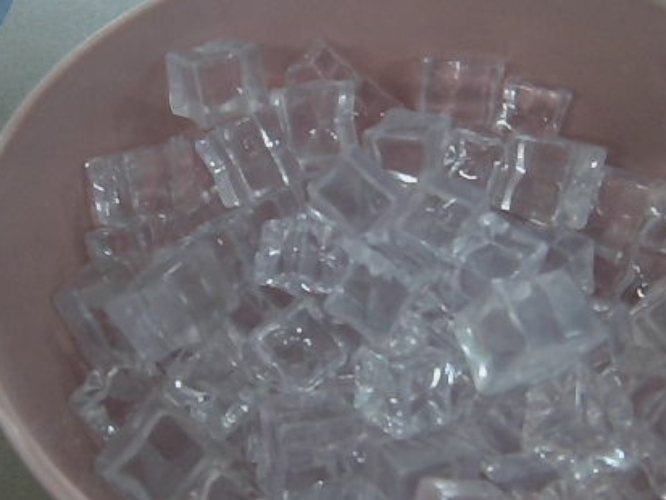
**Can you see whether pixel (387,99) or pixel (491,402) is farther from the camera?**
pixel (387,99)

**does the camera sit more than 13 centimetres from pixel (362,437)**
yes

**is pixel (262,60) further away than 10 centimetres from cam**
yes

**What's the z-distance of pixel (297,204) from the camera?**
22.3 centimetres

**How far is it from pixel (362,437) over to pixel (491,402)?**
3.2 centimetres

**Is pixel (362,263) in front of pixel (173,484), as seen from the camera?**
no

**What is the true 3D distance from pixel (387,99) to pixel (362,263)?**
7.1 centimetres

